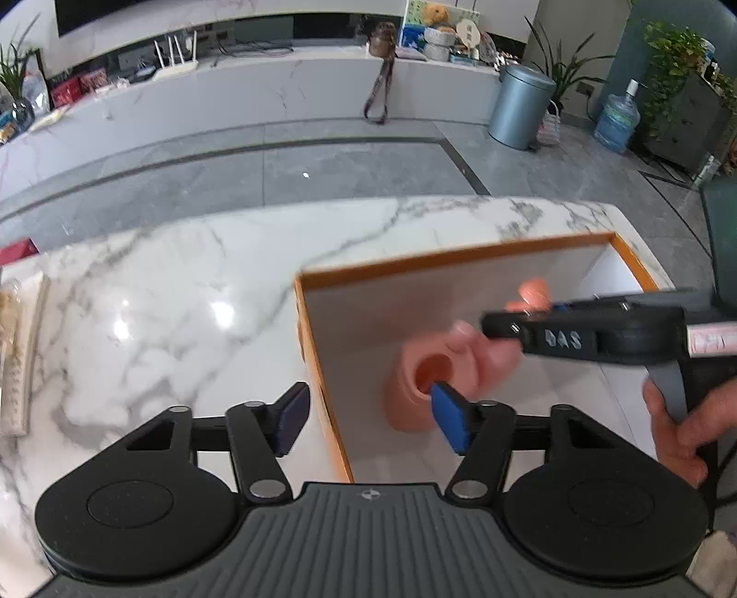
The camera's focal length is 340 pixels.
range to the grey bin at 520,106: 1252 millimetres.
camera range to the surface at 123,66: 967 millimetres.
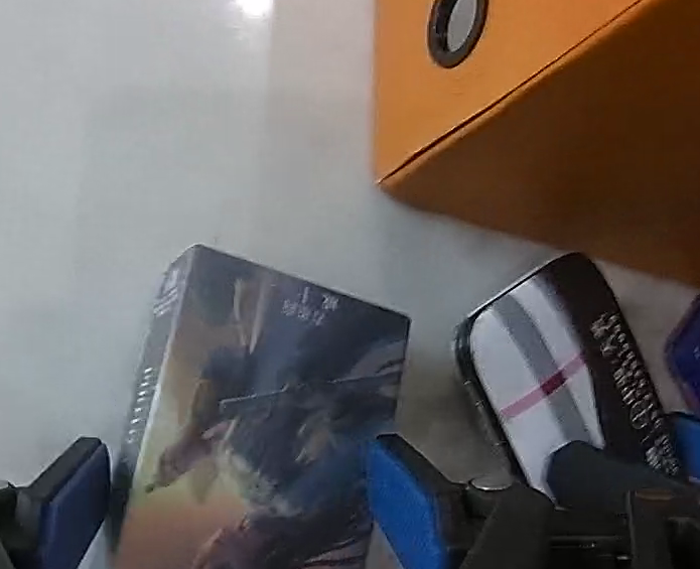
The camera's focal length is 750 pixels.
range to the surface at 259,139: 196 millimetres.
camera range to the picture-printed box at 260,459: 137 millimetres.
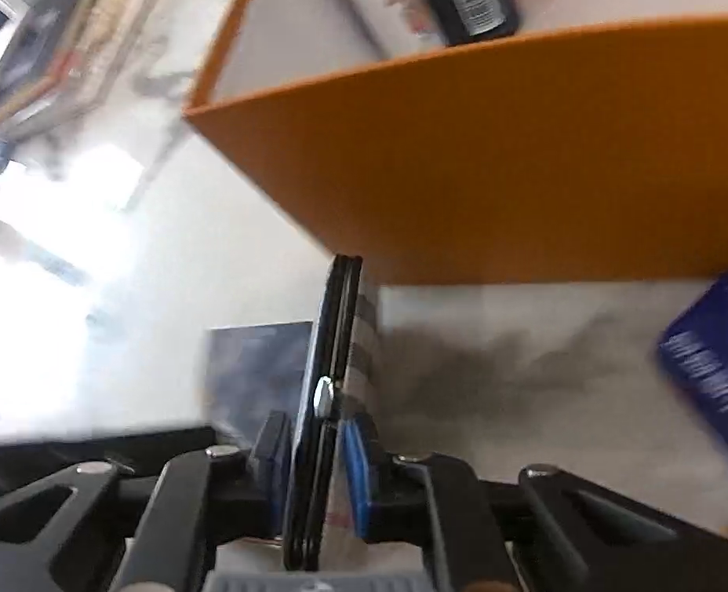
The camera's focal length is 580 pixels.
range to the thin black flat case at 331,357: 136 millimetres.
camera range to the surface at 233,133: 164 millimetres.
